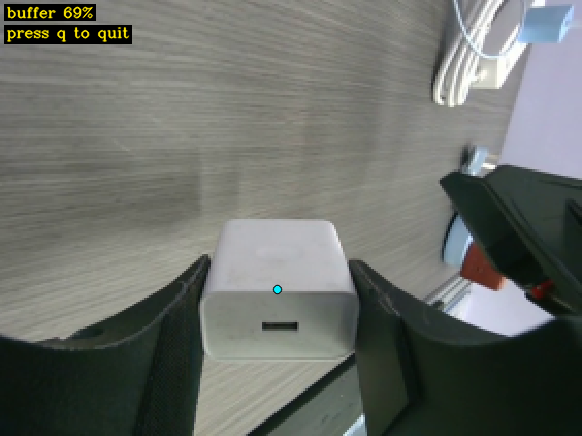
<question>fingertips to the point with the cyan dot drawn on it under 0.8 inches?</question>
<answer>no</answer>
